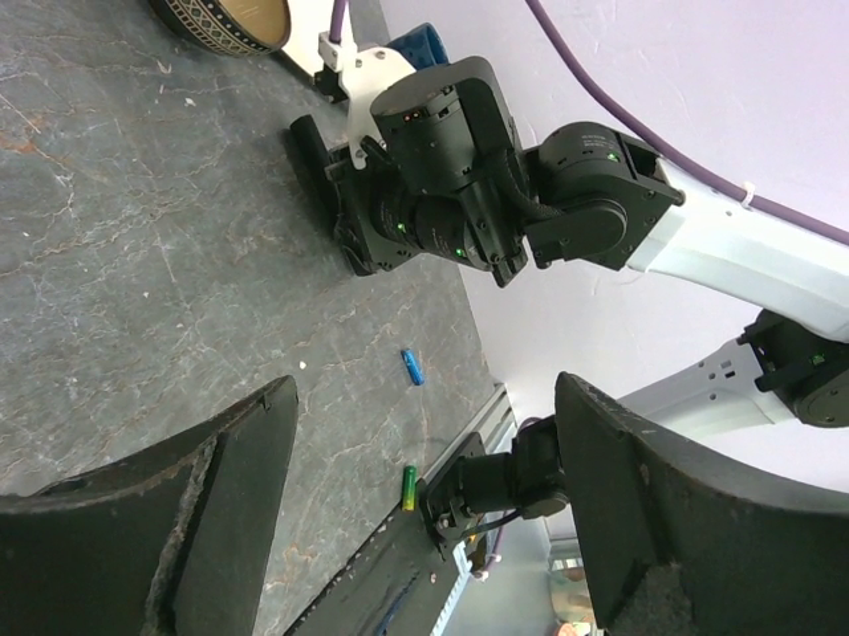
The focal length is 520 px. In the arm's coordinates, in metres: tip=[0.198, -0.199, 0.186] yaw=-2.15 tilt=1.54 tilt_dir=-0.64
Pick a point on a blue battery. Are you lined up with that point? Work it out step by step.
Blue battery: at (407, 354)
Spot straight below the gripper: (42, 485)
Gap right in the picture ≈ 0.294 m
Gap up in the picture ≈ 0.230 m
Picture right, in the arm's axes = (cos(yaw), sin(yaw)) = (cos(-2.15), sin(-2.15)) = (-0.547, -0.837)
Picture up, in the arm's axes = (-sin(yaw), cos(yaw)) = (0.837, -0.547)
Move = gap right × picture right + gap up × picture up = 0.294 × (-0.547, -0.837) + 0.230 × (0.837, -0.547) = (0.032, -0.372) m
Target = tip + move = (0.198, -0.199) + (0.032, -0.372) = (0.230, -0.571) m
Distance to move = √(0.032² + (-0.372)²) = 0.373 m
Lined up (within 0.02 m)? 0.373 ≥ 0.02, so no
